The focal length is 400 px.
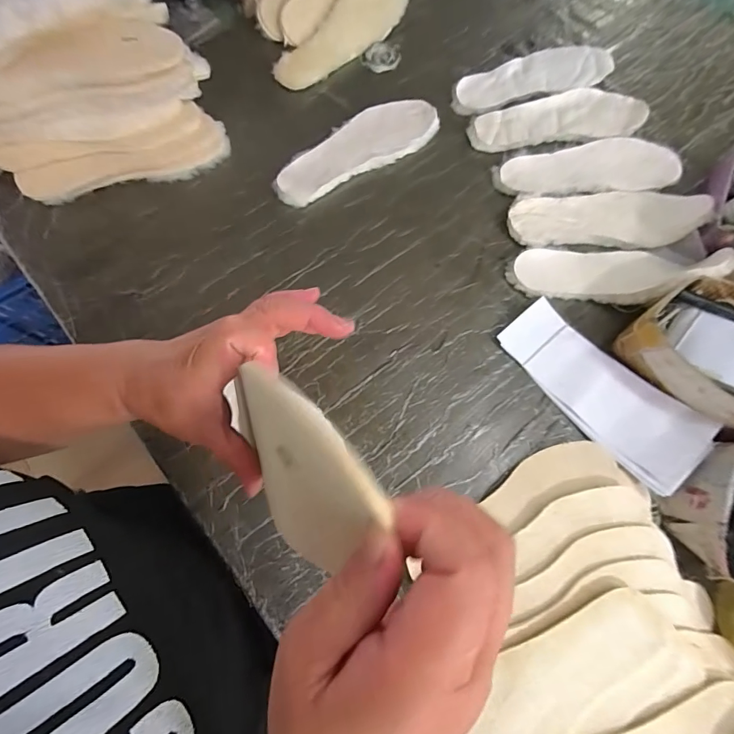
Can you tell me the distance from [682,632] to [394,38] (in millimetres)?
932

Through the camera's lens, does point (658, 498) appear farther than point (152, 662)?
Yes

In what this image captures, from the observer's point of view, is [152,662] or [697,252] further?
[697,252]

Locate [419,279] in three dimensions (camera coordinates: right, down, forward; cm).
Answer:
(7.6, -12.6, 58.1)

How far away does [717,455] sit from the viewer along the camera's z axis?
0.456 m

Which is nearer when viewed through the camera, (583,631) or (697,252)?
(583,631)

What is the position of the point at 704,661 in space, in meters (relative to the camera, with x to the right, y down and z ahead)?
(0.336, 0.293, 0.402)

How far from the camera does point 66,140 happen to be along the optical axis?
550mm

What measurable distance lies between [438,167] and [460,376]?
34.3 centimetres

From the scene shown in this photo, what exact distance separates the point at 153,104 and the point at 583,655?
836mm

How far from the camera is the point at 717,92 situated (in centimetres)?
66.8

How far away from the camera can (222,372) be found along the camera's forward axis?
0.236 m

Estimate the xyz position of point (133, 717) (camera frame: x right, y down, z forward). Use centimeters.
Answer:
(-11.2, 16.9, 19.4)

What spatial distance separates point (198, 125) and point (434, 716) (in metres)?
0.724

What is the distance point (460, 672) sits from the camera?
11.7cm

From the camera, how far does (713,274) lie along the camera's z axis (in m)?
0.499

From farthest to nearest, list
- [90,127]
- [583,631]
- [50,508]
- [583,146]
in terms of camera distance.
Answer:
[583,146] > [90,127] > [583,631] > [50,508]

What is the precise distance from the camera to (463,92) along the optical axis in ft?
2.152

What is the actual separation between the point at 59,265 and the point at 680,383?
810 millimetres

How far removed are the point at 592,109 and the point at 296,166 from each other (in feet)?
1.578

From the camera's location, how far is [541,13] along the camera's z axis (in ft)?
2.361

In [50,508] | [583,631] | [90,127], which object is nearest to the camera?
[50,508]

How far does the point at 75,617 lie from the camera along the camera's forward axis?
0.685 ft
